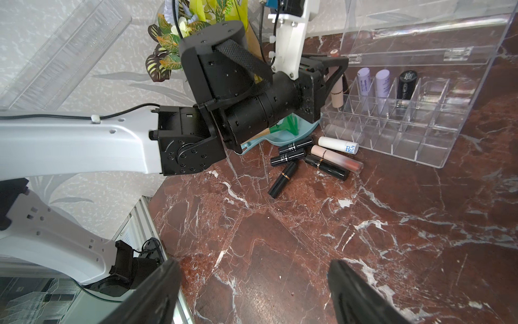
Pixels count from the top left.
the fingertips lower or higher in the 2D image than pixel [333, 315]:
higher
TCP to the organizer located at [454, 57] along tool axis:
0.184 metres
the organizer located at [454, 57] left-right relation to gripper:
right
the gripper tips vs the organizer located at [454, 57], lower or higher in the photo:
lower
